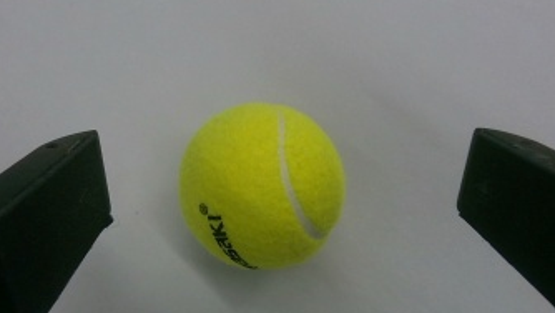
(1) Planning a pinch grasp on the tennis ball: how wide is it?
A: 110 millimetres
B: 199 millimetres
C: 61 millimetres
Solution: C
